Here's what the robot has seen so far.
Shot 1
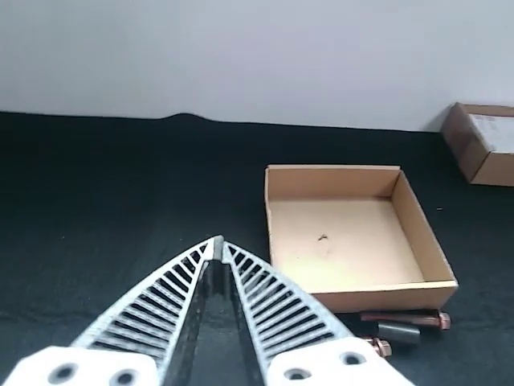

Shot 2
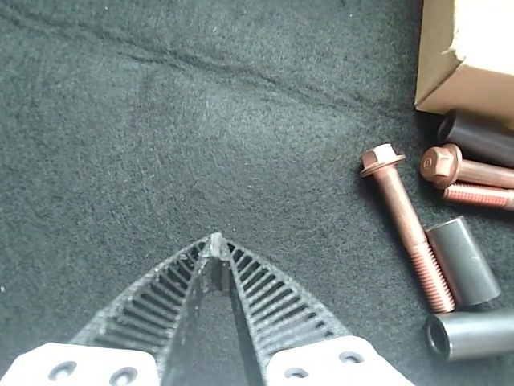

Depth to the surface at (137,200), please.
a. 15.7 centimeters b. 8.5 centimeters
a
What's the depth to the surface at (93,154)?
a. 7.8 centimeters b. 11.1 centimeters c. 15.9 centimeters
c
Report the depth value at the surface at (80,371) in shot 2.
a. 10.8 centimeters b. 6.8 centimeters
b
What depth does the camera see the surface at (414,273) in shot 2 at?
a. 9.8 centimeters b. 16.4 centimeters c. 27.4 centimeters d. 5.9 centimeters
b
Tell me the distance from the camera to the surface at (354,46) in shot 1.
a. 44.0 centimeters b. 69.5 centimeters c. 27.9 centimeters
a
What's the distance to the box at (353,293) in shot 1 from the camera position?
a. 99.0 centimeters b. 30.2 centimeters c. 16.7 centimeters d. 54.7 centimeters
b
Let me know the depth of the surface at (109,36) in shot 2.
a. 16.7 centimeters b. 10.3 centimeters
a
